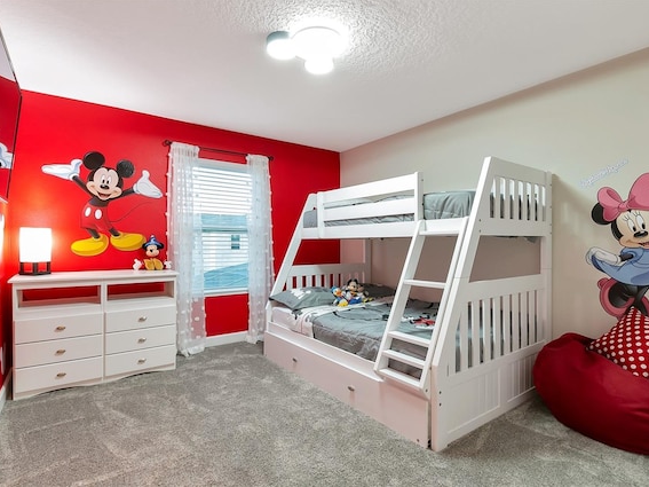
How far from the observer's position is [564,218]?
8.53ft

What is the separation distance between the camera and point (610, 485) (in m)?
1.64

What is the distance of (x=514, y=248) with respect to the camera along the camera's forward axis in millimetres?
2903

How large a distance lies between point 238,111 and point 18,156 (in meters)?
1.73

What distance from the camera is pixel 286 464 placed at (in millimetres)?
1755

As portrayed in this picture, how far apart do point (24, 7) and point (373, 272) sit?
11.5ft

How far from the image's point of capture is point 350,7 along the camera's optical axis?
5.88 feet

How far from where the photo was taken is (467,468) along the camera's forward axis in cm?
175

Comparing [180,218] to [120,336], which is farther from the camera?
[180,218]

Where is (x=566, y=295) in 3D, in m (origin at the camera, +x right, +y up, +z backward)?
(1.68, -0.36, -2.59)

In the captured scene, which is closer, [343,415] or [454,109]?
[343,415]

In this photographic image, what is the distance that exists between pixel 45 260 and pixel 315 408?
2225 mm

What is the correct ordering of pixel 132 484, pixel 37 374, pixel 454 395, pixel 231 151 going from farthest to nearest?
1. pixel 231 151
2. pixel 37 374
3. pixel 454 395
4. pixel 132 484

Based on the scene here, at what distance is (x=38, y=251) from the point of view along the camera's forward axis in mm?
2595

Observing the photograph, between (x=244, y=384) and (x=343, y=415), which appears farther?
(x=244, y=384)

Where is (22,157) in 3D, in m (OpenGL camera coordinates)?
(-2.33, 0.66, -2.74)

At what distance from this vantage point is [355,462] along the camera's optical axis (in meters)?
1.78

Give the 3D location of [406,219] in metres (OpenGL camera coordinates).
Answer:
(0.57, 0.17, -2.55)

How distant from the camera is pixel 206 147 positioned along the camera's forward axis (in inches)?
142

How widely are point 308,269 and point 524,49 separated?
2580mm

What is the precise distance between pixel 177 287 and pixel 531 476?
2912mm

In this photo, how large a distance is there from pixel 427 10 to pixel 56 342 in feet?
10.1

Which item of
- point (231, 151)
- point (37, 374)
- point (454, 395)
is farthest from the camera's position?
point (231, 151)
